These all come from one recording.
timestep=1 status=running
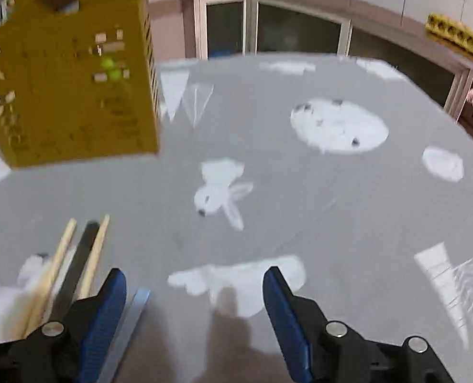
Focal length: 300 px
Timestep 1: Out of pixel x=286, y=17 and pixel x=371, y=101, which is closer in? Going with pixel x=371, y=101.
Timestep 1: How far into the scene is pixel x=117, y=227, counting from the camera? Pixel x=117, y=227 sits about 18 cm away.
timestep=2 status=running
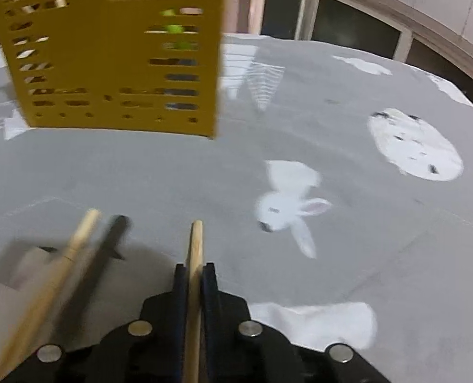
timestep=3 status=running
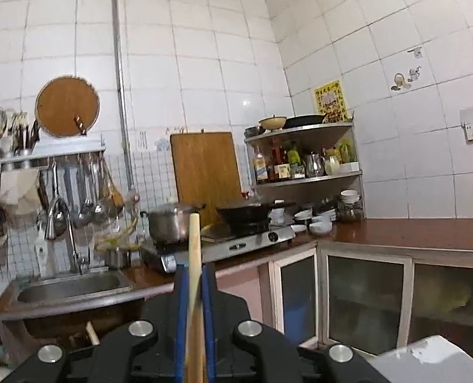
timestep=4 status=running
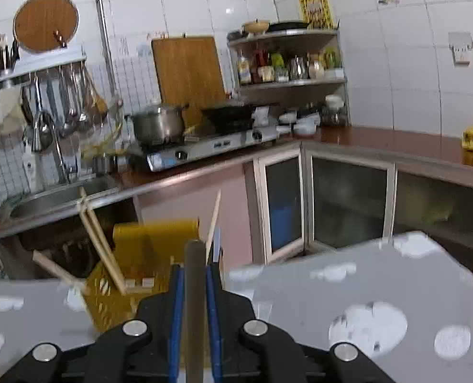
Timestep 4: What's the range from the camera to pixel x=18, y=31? About 104 cm.
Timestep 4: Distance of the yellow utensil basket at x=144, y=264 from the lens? Around 34 cm.
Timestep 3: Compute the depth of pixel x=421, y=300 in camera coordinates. Somewhere near 102 cm.
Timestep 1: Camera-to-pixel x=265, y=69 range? Close to 36 cm.
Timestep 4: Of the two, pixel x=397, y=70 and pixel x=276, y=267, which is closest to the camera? Pixel x=276, y=267 is the nearer one.
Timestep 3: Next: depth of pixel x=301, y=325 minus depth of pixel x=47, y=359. 139 cm more distance.
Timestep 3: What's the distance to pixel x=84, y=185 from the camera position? Looks like 138 cm.
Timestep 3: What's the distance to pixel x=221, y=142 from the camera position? I'd say 188 cm.
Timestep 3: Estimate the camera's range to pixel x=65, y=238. Roughly 133 cm.
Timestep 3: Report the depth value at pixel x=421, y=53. That's 131 cm.
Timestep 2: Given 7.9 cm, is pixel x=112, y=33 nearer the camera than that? No.
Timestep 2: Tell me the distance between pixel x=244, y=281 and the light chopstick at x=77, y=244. Just about 8 cm.
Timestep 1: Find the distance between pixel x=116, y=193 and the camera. 21 cm from the camera.
